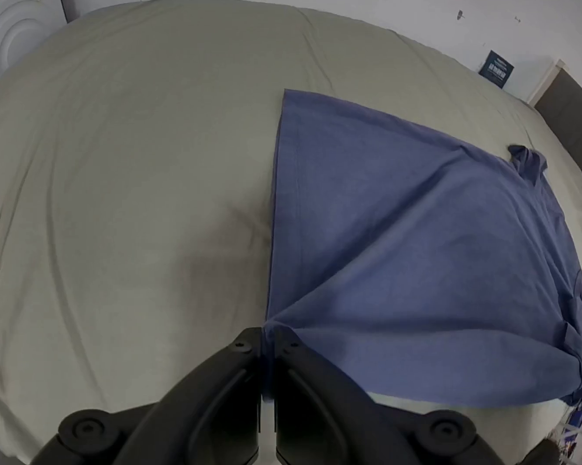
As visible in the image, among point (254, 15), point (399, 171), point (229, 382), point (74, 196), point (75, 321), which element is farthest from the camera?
point (254, 15)

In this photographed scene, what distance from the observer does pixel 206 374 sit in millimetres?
68

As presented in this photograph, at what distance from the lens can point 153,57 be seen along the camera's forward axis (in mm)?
299

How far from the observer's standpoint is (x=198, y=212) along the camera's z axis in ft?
0.652

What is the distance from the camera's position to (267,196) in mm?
217

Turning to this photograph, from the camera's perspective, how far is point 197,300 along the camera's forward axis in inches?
6.67

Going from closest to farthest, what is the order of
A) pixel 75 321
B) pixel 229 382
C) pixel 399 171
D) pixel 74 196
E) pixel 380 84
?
pixel 229 382, pixel 75 321, pixel 74 196, pixel 399 171, pixel 380 84

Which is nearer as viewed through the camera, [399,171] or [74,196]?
[74,196]

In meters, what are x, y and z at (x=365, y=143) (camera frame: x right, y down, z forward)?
(0.088, -0.102, 0.271)

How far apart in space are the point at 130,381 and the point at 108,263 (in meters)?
0.095

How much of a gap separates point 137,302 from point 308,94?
1.002ft

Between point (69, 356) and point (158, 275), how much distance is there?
0.106 meters

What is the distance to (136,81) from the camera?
0.266 meters

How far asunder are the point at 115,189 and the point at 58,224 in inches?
2.73

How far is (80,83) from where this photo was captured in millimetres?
250

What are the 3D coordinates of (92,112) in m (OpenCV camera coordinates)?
(-0.256, -0.157, 0.228)

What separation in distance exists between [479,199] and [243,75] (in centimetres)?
36.6

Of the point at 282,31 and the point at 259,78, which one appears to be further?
the point at 282,31

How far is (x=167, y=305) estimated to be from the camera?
0.534ft

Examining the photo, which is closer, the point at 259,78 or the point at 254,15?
the point at 259,78

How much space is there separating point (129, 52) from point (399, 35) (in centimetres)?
79.9

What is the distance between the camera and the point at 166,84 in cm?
26.8

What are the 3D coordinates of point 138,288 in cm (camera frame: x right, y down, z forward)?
(-11.5, 4.5, 16.3)
